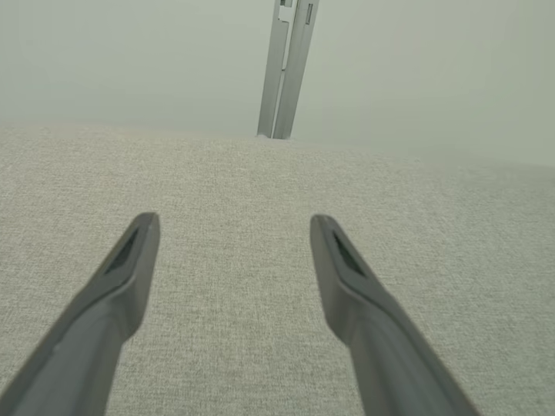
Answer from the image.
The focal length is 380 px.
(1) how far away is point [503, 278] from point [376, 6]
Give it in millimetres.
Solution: About 594 mm
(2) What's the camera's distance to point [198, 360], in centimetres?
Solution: About 20.0 cm
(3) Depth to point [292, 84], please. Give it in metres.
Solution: About 0.768 m
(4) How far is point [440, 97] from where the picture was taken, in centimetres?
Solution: About 83.4 cm
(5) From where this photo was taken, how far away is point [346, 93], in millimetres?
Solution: About 798 mm
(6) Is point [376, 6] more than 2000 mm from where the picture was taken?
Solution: No
